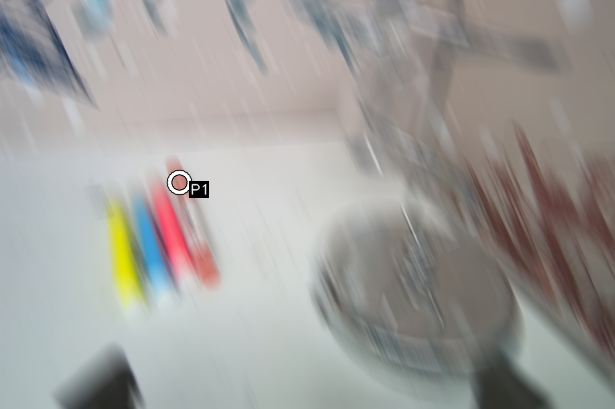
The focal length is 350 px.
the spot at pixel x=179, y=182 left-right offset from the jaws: Left: 12.8 cm.
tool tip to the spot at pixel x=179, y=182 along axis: 25.7 cm.
